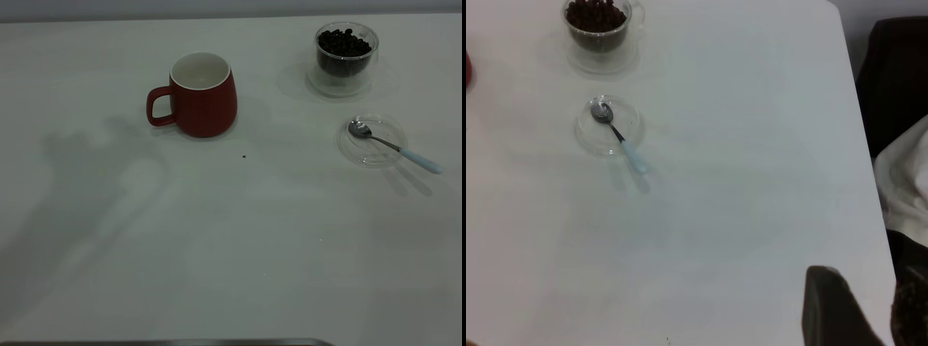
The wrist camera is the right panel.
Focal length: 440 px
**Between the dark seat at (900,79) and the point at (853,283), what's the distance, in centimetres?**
55.0 centimetres

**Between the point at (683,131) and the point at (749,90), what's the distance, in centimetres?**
11.8 centimetres

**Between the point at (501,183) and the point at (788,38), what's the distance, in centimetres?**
45.4 centimetres

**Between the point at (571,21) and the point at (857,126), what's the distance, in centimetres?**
39.5 centimetres

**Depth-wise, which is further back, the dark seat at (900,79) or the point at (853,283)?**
the dark seat at (900,79)

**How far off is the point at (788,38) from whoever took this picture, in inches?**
26.3 inches

